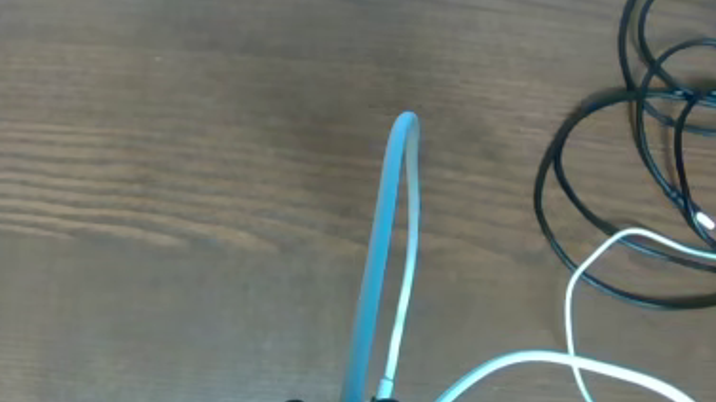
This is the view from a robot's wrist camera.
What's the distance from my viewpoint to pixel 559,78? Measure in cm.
Estimated at 46.1 cm.
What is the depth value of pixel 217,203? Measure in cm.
Somewhere near 42.1 cm.
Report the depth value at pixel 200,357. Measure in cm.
About 39.5 cm from the camera.
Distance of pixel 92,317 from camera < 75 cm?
yep
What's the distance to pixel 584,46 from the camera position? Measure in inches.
Pixel 584,46 sits about 18.5 in away.
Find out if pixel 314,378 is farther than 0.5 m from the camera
nope
